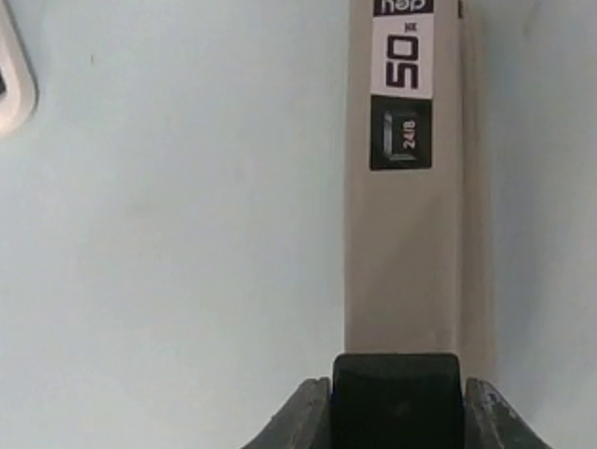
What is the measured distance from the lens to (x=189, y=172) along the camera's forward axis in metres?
0.23

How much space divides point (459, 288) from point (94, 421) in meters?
0.14

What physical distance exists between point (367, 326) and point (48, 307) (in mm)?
133

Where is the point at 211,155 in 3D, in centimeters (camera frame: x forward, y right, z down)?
(22.3, -2.4, -2.0)

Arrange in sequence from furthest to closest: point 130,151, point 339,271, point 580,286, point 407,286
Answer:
point 130,151 → point 339,271 → point 580,286 → point 407,286

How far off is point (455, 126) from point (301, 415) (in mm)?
74

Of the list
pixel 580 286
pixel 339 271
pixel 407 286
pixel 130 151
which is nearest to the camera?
pixel 407 286

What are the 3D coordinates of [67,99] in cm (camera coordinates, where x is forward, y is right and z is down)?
(24.2, -6.9, -3.7)

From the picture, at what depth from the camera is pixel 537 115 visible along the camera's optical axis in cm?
18.6

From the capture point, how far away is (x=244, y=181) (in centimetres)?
21.9

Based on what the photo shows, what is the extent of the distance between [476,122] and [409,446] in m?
0.09

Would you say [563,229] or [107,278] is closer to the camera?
[563,229]

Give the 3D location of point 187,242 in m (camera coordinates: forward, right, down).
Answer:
(0.228, -0.032, 0.005)

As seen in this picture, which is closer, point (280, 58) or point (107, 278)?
point (280, 58)

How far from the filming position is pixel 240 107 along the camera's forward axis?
0.22 m

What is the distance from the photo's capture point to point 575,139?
18.2 centimetres

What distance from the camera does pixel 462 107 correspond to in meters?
0.18

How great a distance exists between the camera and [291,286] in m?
0.21

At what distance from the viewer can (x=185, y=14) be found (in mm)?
224

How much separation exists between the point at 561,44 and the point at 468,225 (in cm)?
5.2

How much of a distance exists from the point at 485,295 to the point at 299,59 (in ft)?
0.27

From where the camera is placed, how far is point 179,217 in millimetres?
228

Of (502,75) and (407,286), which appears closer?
(407,286)
